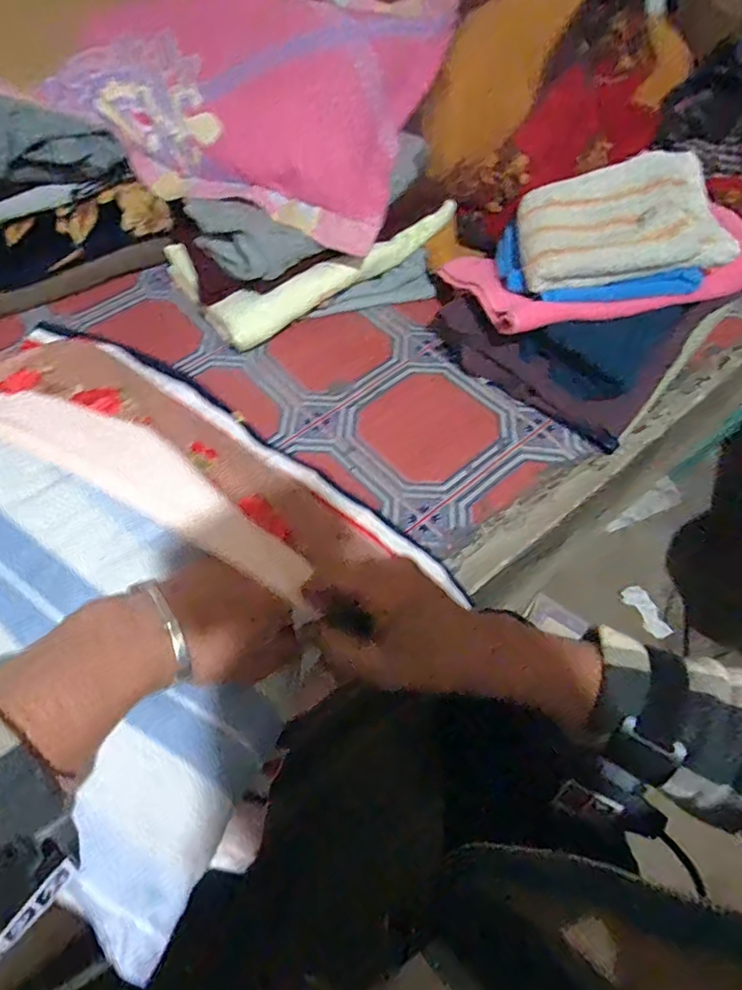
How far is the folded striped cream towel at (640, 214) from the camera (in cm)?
55.7
